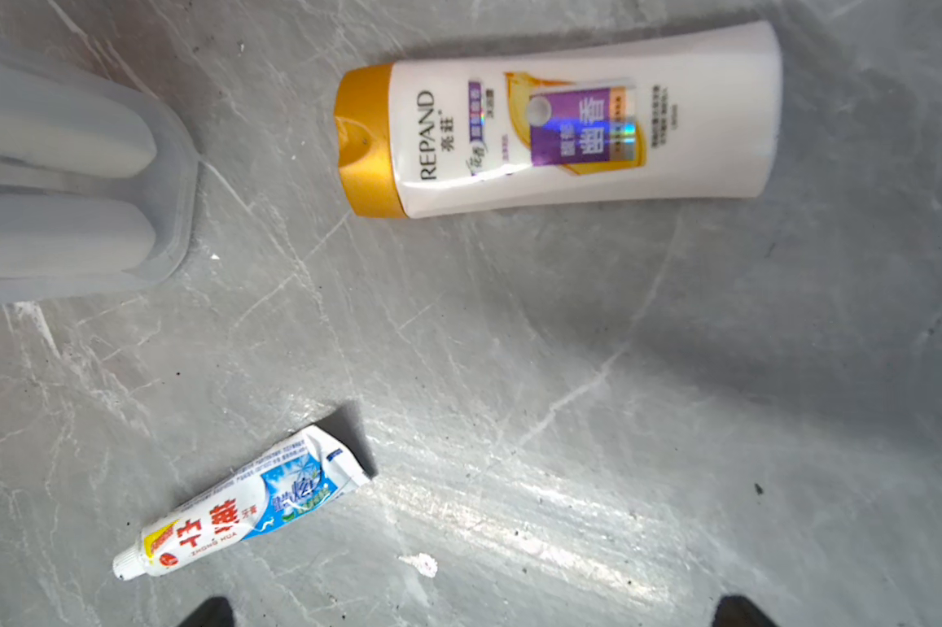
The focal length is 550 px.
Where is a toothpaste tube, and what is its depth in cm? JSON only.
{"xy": [308, 471], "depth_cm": 19.3}
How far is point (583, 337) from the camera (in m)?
0.172
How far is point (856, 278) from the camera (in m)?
0.151
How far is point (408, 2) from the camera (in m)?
0.177
